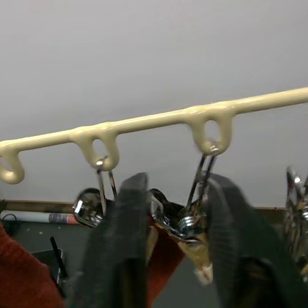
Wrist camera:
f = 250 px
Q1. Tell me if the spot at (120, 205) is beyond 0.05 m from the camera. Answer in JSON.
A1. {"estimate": true}

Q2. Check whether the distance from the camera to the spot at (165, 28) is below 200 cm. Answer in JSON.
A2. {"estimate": true}

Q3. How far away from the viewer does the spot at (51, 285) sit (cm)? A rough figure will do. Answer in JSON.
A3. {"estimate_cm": 18}

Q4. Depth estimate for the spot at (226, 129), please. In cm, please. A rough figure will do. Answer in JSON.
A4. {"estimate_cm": 10}

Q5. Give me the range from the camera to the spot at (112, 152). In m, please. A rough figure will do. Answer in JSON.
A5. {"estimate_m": 0.11}

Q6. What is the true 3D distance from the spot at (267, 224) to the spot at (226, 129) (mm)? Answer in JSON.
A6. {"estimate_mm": 42}

